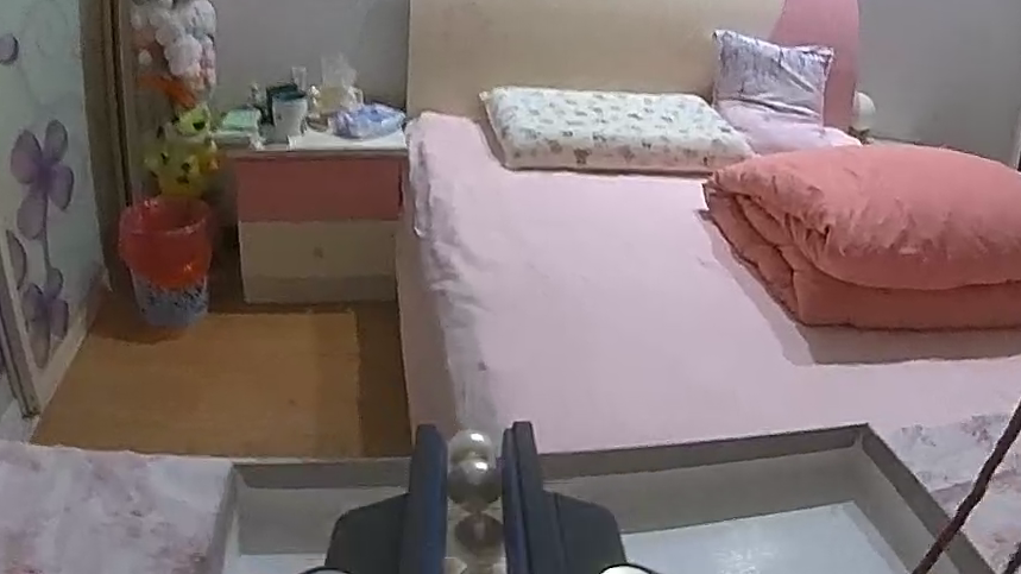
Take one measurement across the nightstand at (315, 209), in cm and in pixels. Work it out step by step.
True size ≈ 46.0 cm
Endpoints: (314, 133), (318, 302)
Size in pixels = √((318 - 314)² + (302 - 133)²) = 169 px
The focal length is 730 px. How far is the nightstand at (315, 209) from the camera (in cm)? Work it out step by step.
Depth = focal length × true size / size in pixels = 730 × 46.0 / 169 = 198.7 cm
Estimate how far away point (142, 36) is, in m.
1.761
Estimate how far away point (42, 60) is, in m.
1.452
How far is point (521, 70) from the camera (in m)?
2.059
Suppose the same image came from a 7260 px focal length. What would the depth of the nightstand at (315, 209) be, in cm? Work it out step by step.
Depth = focal length × true size / size in pixels = 7260 × 46.0 / 169 = 1976.1 cm
